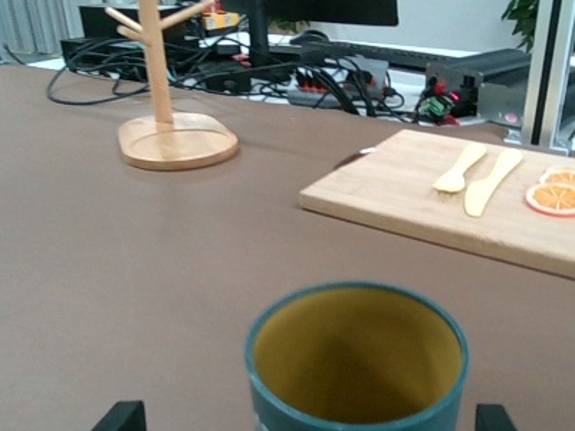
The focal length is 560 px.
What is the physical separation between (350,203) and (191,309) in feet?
0.597

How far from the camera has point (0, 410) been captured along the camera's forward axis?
0.317 m

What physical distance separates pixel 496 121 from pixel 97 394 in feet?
2.214

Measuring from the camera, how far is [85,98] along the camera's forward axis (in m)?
0.964

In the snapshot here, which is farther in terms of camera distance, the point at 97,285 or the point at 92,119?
the point at 92,119

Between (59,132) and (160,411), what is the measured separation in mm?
585

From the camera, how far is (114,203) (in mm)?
568

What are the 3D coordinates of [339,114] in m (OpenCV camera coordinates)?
(0.080, -0.152, 0.834)

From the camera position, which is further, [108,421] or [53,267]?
[53,267]

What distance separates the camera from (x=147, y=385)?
0.329 metres

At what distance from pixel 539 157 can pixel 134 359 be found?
1.562ft

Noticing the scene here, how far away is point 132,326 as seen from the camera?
14.99 inches

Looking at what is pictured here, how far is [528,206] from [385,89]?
0.507 m

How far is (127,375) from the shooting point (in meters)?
0.338

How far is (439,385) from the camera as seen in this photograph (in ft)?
0.674

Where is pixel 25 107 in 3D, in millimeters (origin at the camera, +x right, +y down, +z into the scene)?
(-410, -171, 924)

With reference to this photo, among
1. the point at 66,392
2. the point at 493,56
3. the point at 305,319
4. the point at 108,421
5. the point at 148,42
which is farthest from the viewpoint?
the point at 493,56

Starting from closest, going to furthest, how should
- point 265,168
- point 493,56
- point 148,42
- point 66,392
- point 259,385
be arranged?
point 259,385 < point 66,392 < point 265,168 < point 148,42 < point 493,56

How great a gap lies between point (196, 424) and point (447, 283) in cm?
20.9

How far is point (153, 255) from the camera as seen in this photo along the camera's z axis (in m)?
0.469

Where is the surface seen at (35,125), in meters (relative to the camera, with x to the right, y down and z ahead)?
(-0.354, -0.127, 0.828)

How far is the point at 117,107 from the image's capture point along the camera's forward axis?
2.987ft

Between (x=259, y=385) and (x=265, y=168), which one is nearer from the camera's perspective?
(x=259, y=385)
